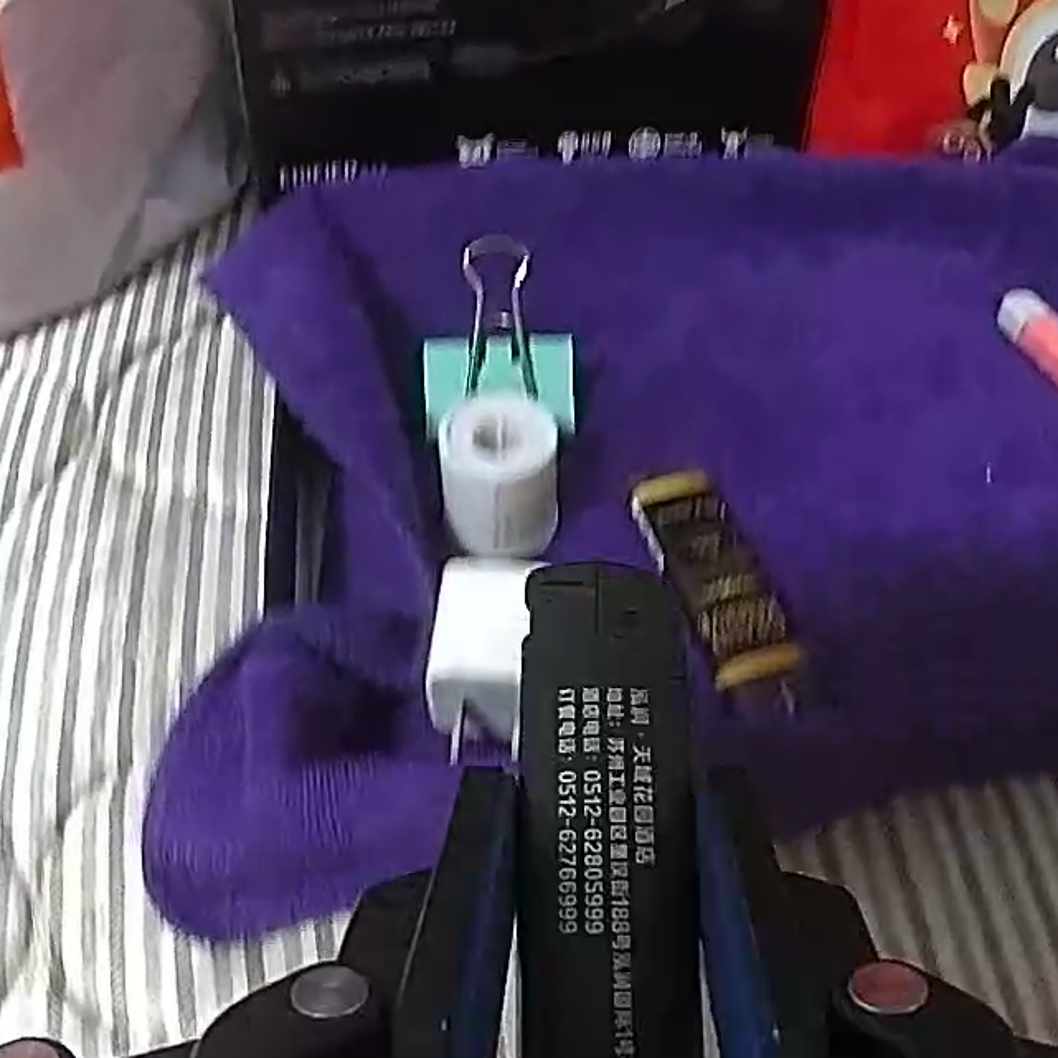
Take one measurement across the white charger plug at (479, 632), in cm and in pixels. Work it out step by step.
Real size ≈ 3.2 cm
Opposite edges: (470, 707), (489, 561)
Apparent size = √((489 - 470)² + (707 - 561)²) = 147 px
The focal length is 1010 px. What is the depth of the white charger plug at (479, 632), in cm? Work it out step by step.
Distance from the camera = focal length × real size / apparent size = 1010 × 3.2 / 147 = 22.0 cm
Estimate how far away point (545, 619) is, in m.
0.130
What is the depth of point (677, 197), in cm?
31.9
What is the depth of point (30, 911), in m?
0.193
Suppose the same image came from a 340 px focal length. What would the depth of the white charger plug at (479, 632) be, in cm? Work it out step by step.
Distance from the camera = focal length × real size / apparent size = 340 × 3.2 / 147 = 7.4 cm
